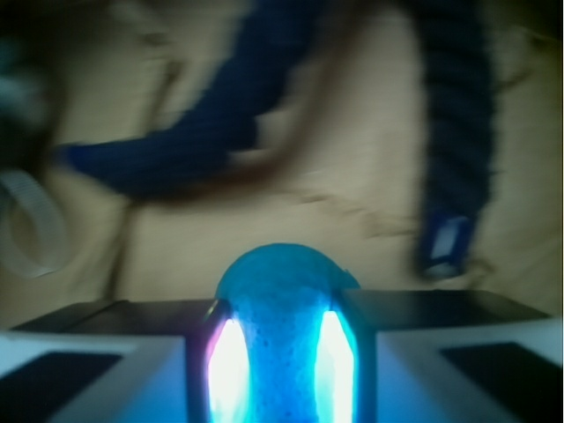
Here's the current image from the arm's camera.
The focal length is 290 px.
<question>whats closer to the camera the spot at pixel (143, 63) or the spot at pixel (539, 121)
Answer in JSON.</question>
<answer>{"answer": "spot at pixel (539, 121)"}</answer>
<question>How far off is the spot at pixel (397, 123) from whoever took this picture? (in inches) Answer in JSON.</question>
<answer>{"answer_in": 3.3}</answer>
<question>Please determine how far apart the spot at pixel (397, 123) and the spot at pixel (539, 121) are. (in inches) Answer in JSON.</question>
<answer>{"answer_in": 1.6}</answer>
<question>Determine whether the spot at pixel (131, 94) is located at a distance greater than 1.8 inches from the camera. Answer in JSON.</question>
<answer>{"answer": true}</answer>
